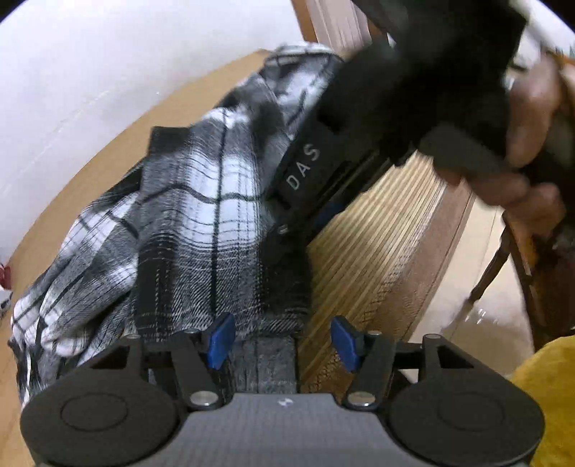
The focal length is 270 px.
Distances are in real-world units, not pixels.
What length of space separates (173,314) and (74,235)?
199 mm

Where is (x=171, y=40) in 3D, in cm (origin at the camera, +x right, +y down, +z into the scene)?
(-34.8, -64.2, 57.5)

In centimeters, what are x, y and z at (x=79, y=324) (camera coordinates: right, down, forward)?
(-17.9, 6.4, 17.6)

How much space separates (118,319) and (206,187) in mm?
139

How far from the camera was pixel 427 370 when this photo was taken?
67mm

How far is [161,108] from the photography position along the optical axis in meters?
0.56

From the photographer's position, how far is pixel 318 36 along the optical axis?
1041mm

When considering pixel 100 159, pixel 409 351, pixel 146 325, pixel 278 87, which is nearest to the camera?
pixel 409 351

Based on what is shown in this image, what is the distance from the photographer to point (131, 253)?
0.21 m

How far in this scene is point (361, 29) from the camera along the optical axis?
1226mm

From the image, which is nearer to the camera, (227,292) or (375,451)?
(375,451)

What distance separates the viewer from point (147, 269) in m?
0.18

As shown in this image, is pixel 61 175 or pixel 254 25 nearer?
pixel 61 175

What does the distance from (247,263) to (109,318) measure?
136mm

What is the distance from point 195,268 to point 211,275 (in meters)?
0.01

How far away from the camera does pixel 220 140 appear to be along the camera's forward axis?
0.26 m

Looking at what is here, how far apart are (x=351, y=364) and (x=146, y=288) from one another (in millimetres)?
148

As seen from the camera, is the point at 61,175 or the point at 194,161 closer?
the point at 194,161

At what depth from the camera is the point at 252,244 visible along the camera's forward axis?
0.677 ft

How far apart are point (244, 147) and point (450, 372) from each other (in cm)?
25.6

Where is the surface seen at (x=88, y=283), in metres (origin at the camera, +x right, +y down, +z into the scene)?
(-0.177, 0.029, 0.193)

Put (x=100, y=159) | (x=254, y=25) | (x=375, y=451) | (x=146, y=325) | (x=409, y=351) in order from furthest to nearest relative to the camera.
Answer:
(x=254, y=25), (x=100, y=159), (x=146, y=325), (x=409, y=351), (x=375, y=451)

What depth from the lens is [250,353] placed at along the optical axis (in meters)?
0.15
